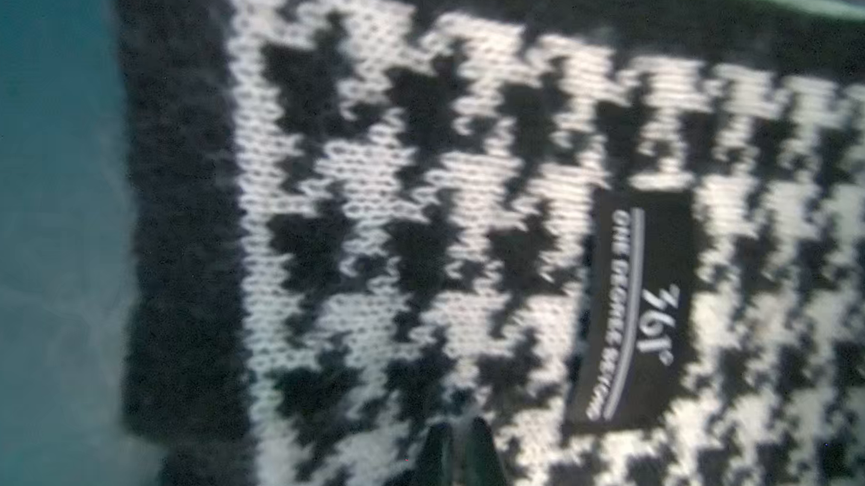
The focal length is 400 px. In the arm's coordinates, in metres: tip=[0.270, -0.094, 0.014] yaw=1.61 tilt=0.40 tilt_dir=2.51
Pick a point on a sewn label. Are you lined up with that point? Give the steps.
Sewn label: at (628, 313)
Going straight down, the gripper lands at: (460, 416)
Gap right in the image: about 0.044 m
Gap up in the image: about 0.019 m
Image right, in the arm's axes = (cos(yaw), sin(yaw)) = (cos(1.61), sin(1.61)) = (-0.039, 0.999)
Image up, in the arm's axes = (-sin(yaw), cos(yaw)) = (-0.999, -0.039)
Move = gap right * image right + gap up * image up = 0.044 * (-0.039, 0.999) + 0.019 * (-0.999, -0.039) = (-0.021, 0.043) m
New position = tip + move = (0.270, -0.094) + (-0.021, 0.043) = (0.249, -0.051) m
Distance to move = sqrt((-0.021)^2 + 0.043^2) = 0.048 m
Lined up (within 0.02 m)? 0.048 >= 0.02, so no
